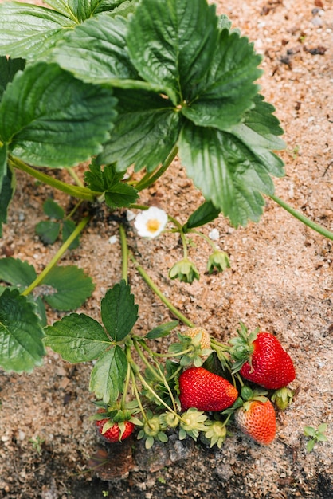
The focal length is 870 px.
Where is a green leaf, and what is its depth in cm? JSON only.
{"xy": [229, 169], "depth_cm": 47.2}
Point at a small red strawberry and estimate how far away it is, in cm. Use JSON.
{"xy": [262, 359], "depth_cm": 52.9}
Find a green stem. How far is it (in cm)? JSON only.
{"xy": [54, 182], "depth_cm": 53.4}
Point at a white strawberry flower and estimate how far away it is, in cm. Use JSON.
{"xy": [150, 222], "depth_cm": 52.3}
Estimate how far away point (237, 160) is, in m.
0.47
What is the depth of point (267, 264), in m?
0.57
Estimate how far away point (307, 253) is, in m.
0.57
